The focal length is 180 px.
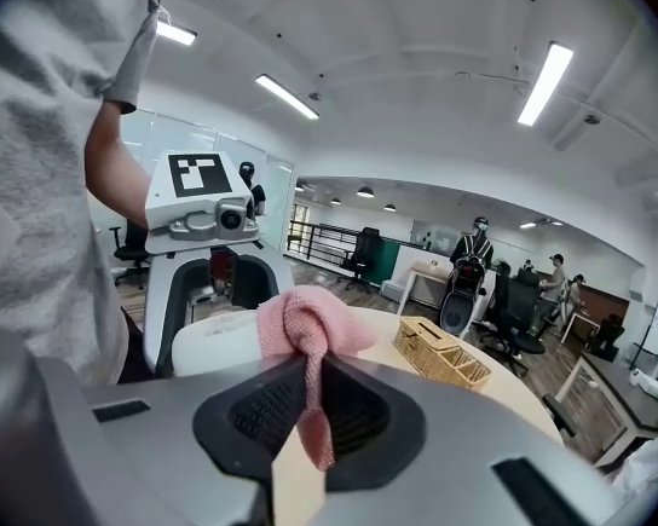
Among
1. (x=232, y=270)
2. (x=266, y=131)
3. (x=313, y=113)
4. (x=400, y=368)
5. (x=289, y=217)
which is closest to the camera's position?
(x=232, y=270)

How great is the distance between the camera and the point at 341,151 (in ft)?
11.831

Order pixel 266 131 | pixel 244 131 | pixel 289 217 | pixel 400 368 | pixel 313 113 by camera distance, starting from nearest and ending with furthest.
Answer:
pixel 400 368, pixel 313 113, pixel 244 131, pixel 266 131, pixel 289 217

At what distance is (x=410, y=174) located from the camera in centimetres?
301.6

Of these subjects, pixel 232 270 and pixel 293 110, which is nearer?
pixel 232 270

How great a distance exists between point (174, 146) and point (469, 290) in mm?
4554

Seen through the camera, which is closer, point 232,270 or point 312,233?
point 232,270

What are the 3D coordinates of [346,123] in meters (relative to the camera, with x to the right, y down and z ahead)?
(0.412, -3.024, 3.431)

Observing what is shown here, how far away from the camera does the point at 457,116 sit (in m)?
2.366

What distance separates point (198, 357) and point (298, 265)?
417.9cm

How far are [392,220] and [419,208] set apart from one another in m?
0.743

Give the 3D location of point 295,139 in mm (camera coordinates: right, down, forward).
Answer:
(-772, -2983, 3888)

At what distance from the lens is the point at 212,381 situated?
5.7 centimetres

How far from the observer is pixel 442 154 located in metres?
2.668

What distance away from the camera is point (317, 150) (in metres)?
3.893

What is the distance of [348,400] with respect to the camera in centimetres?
7.8

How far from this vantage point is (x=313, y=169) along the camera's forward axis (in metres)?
4.029

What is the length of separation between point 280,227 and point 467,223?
4556 millimetres

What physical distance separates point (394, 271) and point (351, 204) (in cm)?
268.8

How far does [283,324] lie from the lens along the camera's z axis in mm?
108

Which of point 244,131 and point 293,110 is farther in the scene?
point 293,110

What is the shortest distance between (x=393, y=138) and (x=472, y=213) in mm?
2502

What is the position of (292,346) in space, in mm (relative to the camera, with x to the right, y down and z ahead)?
(-23, 52, 106)
